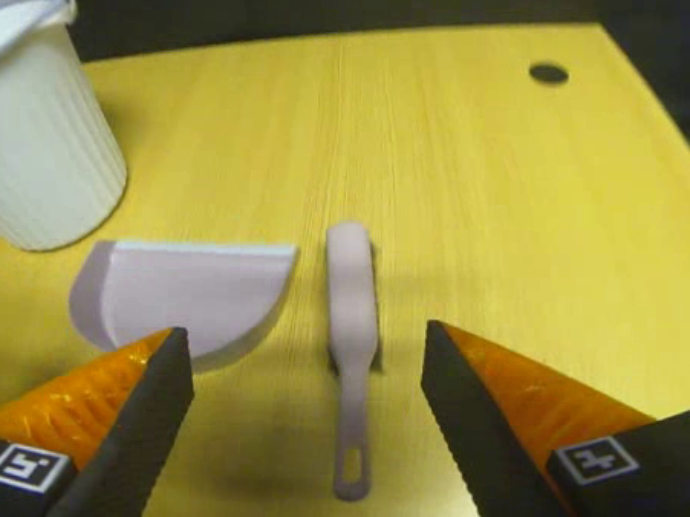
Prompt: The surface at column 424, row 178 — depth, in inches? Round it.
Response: 17 inches.

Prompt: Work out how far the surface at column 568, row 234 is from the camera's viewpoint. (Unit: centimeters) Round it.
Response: 38 centimeters.

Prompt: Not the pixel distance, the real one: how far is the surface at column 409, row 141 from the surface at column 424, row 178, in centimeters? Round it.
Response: 6 centimeters.

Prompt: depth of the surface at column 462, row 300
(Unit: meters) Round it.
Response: 0.36 meters.

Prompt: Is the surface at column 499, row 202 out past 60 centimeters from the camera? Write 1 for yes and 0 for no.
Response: 0

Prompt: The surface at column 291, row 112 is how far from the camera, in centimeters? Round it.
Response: 50 centimeters.

